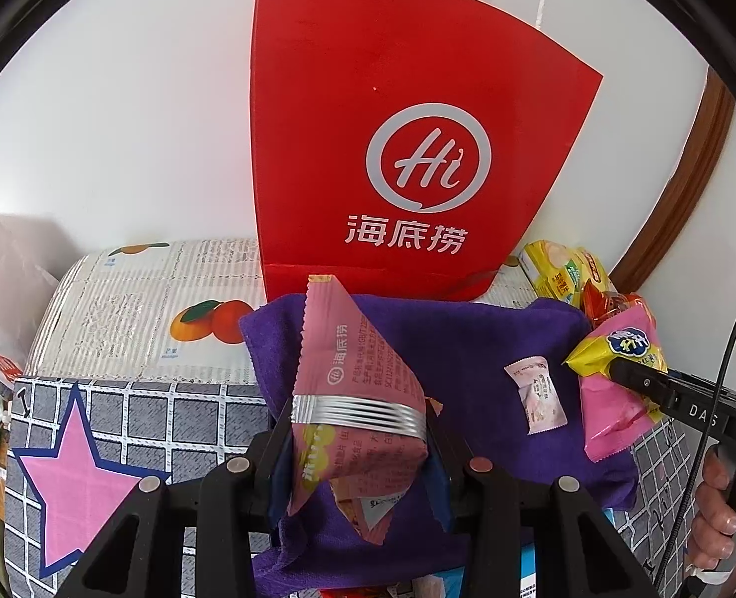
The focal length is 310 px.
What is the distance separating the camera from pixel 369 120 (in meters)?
0.156

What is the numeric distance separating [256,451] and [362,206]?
0.172 m

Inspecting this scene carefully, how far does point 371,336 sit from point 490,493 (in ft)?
0.202

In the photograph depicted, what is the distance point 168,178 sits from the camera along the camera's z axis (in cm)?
25.5

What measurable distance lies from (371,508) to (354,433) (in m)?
0.052

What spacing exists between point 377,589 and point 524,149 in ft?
1.018

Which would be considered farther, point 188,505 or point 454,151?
point 454,151

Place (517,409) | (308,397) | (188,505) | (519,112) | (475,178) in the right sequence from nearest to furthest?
1. (188,505)
2. (308,397)
3. (519,112)
4. (475,178)
5. (517,409)

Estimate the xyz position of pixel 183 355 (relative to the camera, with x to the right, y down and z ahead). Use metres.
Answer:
(-0.157, 0.045, 0.223)

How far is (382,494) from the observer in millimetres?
97

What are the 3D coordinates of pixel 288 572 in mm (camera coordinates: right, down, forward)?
(-42, 145, 110)

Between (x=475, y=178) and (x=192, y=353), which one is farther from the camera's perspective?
(x=192, y=353)

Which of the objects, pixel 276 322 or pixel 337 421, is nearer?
pixel 337 421

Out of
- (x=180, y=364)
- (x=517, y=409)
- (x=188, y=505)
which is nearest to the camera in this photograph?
(x=188, y=505)

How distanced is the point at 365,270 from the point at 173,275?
204mm

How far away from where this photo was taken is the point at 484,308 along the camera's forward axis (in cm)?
27.3

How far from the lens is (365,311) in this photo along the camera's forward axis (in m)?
0.248

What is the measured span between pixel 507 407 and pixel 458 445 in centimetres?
19.5

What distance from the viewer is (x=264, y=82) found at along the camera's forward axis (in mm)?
128

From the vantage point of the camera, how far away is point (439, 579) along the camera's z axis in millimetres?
109

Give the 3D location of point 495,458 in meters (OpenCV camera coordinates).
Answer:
(0.106, 0.127, 0.209)

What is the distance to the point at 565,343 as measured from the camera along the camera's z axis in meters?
0.285

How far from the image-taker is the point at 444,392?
0.793 feet
